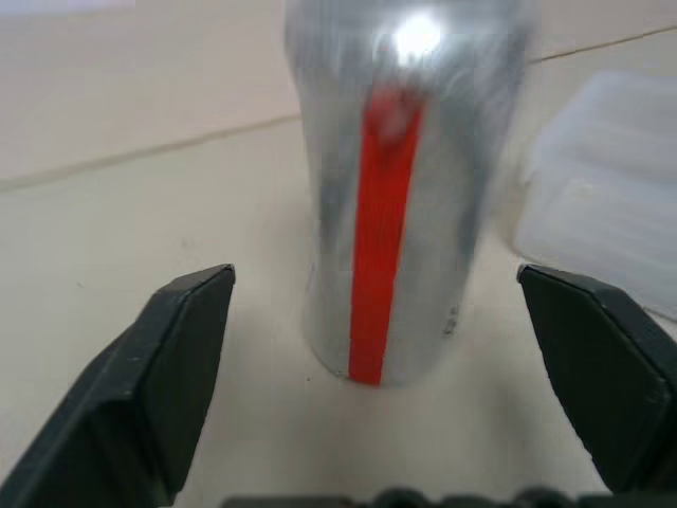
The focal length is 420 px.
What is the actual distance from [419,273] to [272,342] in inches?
2.28

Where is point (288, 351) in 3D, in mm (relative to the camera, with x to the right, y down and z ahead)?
(-16, 30, 130)

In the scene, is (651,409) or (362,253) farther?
(362,253)

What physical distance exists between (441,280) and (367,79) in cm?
5.7

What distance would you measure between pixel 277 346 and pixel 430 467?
5.6 cm

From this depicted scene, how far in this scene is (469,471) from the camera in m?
0.106

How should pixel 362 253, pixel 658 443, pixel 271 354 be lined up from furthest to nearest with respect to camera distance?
1. pixel 271 354
2. pixel 362 253
3. pixel 658 443

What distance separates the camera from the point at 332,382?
0.124m

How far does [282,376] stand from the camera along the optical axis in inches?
4.88

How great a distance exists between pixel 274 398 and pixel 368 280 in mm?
49

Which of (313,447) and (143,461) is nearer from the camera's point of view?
(143,461)

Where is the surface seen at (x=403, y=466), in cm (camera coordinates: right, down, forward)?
(1.6, 5.5, 10.8)

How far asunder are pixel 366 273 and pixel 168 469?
0.054 m

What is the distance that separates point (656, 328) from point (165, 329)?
8.0 centimetres

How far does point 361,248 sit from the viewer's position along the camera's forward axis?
0.296 feet

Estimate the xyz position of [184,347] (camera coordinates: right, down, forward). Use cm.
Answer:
(-2.6, 1.6, 7.0)

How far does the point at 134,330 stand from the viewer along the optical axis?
67 millimetres

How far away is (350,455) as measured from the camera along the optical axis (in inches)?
4.30

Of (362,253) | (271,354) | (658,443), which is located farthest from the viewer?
(271,354)

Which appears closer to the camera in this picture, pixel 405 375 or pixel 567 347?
pixel 567 347

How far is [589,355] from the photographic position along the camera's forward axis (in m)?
0.075

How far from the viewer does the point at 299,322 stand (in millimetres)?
137

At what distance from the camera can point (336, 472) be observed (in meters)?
0.106
